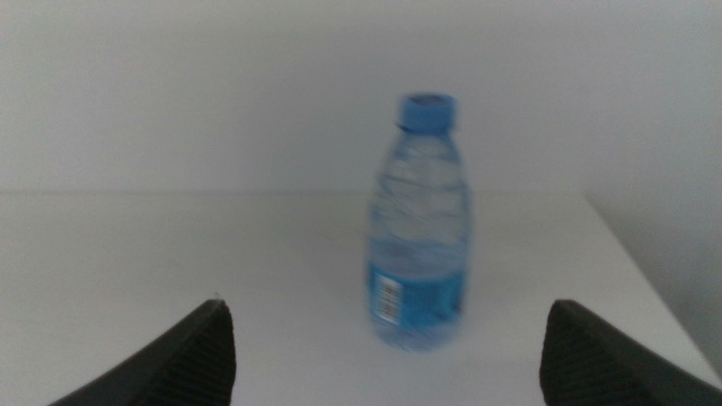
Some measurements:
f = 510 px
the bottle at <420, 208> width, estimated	6 centimetres
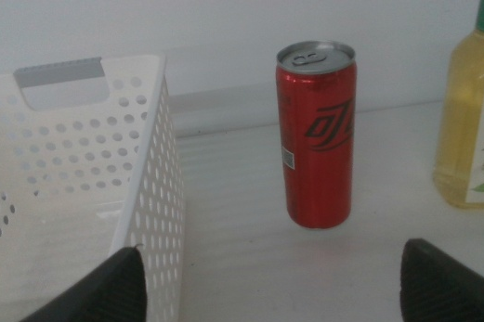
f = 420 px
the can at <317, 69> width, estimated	5 centimetres
